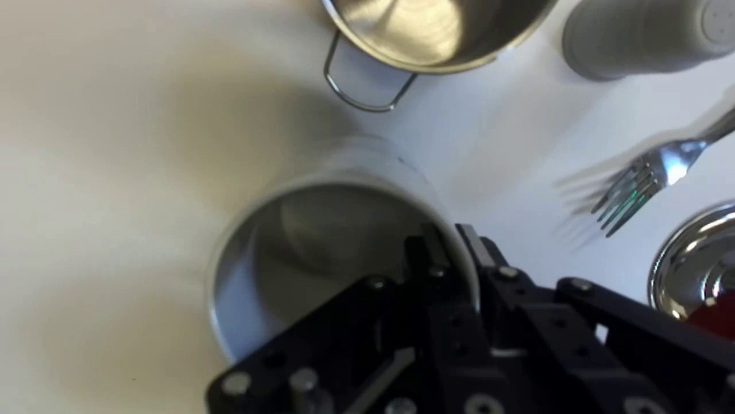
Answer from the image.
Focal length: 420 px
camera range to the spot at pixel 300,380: 0.088 m
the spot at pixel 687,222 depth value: 0.247 m
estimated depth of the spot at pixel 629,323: 0.106 m
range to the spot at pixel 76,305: 0.257 m
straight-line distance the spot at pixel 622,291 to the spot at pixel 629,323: 0.178 m
